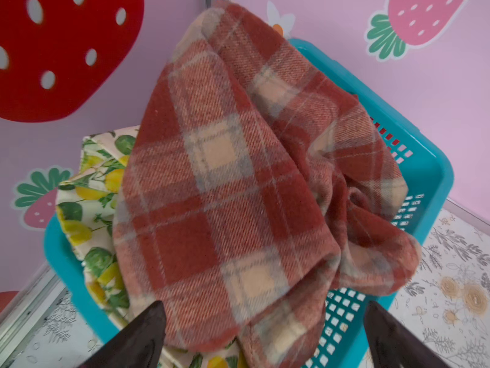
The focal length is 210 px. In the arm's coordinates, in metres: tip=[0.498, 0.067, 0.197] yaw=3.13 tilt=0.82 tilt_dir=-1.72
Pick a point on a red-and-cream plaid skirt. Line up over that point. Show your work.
Red-and-cream plaid skirt: pixel (234, 192)
Going straight down, the gripper lands at: (251, 299)
Offset right in the picture ≈ -0.016 m
Offset up in the picture ≈ 0.067 m
Picture right, in the arm's axes = (cos(yaw), sin(yaw)) = (cos(3.13), sin(3.13)) = (-1.000, 0.012)
Picture up, in the arm's axes = (-sin(yaw), cos(yaw)) = (-0.012, -1.000)
Move = offset right · picture right + offset up · picture up = -0.016 · (-1.000, 0.012) + 0.067 · (-0.012, -1.000) = (0.015, -0.067) m
Target = tip + move = (0.498, 0.067) + (0.015, -0.067) = (0.513, 0.000) m
Length of the move = √(0.015² + (-0.067)²) = 0.069 m
Lined up before the move (within 0.02 m)? 0.069 ≥ 0.02, so no
